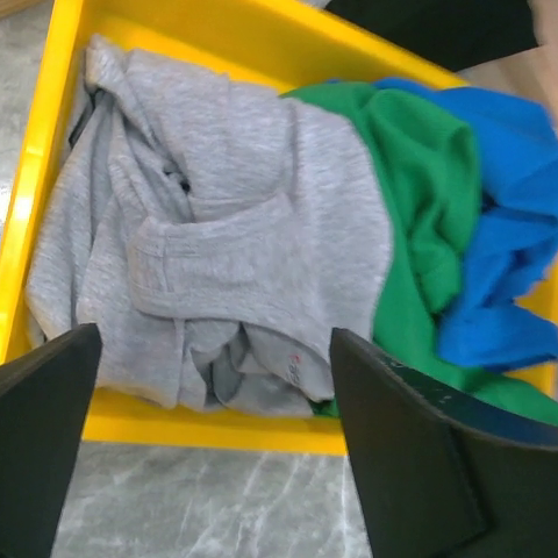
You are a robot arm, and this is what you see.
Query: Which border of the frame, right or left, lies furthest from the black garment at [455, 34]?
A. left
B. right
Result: A.
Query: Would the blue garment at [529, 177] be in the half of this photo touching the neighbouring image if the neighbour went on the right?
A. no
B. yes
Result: B.
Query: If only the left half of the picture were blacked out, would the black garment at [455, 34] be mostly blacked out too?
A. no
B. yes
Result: A.
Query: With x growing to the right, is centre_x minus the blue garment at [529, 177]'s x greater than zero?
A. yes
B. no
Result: B.
